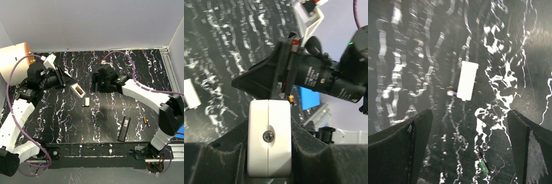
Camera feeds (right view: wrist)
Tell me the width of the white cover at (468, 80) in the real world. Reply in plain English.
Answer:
Measured across, the white cover at (468, 80) comes to 2.7 cm.
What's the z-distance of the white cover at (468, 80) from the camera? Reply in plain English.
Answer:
The camera is separated from the white cover at (468, 80) by 27.7 cm.
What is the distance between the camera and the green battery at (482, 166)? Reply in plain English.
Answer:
The estimated depth of the green battery at (482, 166) from the camera is 30.8 cm.
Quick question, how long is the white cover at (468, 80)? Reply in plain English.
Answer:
Lengthwise, the white cover at (468, 80) comes in at around 6.6 cm.
